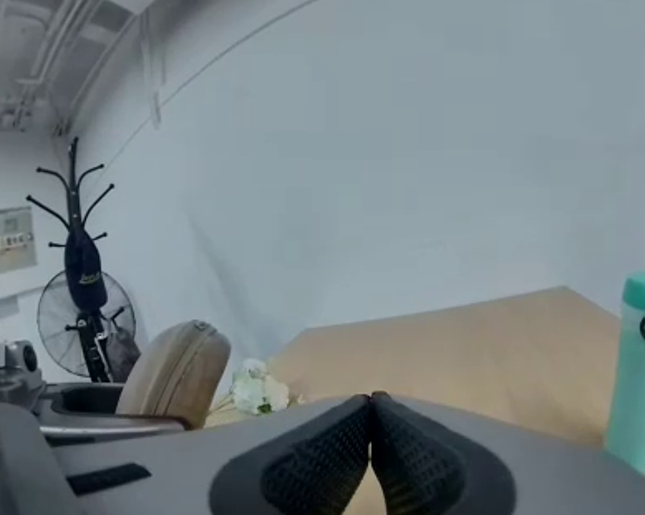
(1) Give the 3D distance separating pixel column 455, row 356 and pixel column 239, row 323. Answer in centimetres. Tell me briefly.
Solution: Looks like 111.8 cm.
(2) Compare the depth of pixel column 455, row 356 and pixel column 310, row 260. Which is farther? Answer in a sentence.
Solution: I think pixel column 310, row 260.
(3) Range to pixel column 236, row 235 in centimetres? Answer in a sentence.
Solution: I'd say 124.2 cm.
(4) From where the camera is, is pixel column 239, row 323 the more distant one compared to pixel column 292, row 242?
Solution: yes
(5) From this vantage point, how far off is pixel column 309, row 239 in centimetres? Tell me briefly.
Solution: Roughly 107.1 cm from the viewpoint.
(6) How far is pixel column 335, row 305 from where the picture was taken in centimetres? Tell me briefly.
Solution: Maybe 106.4 cm.
